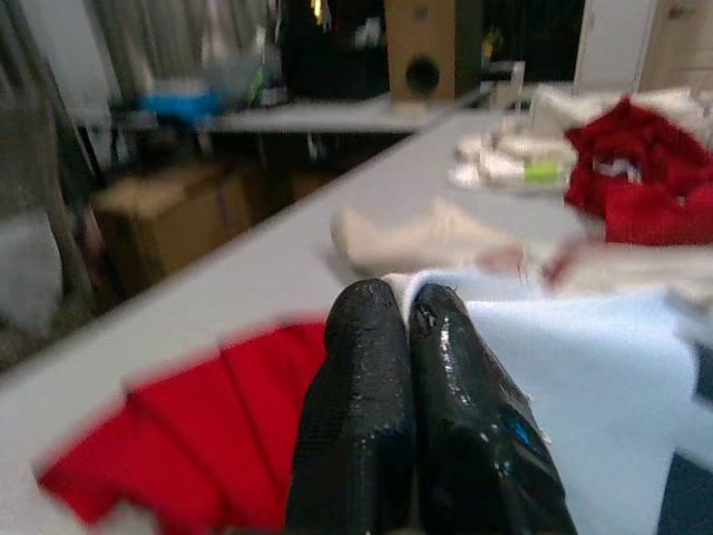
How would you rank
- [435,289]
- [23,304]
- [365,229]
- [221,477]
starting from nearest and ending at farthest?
[435,289] < [221,477] < [365,229] < [23,304]

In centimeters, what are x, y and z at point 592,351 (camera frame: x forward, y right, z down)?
(9.8, 5.0, 1.8)

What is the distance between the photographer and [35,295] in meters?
0.92

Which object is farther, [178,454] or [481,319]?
[178,454]

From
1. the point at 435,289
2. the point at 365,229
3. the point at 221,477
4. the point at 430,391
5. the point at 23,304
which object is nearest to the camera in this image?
the point at 430,391

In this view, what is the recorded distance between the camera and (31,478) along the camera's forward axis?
29.2 cm

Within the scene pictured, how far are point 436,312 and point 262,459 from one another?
0.23m

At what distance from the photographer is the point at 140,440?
11.37 inches

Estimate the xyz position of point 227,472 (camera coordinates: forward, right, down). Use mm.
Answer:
(260, -76, 116)

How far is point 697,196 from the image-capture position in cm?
48.6

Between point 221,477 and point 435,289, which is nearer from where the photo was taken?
point 435,289

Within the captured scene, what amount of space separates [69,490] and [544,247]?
0.44 m

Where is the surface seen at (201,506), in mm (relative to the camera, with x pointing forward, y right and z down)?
(247, -86, 129)

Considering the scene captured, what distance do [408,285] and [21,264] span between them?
3.503 feet

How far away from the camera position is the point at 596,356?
98mm

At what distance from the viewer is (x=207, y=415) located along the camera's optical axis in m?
0.30

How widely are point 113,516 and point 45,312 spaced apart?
2.743 feet

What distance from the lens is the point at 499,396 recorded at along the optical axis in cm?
6.1

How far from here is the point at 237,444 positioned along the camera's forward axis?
0.28 metres

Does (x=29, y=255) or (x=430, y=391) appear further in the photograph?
(x=29, y=255)

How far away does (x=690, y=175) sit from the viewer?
20.26 inches

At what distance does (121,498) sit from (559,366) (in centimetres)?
27.7

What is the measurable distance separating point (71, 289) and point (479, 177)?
0.89 meters
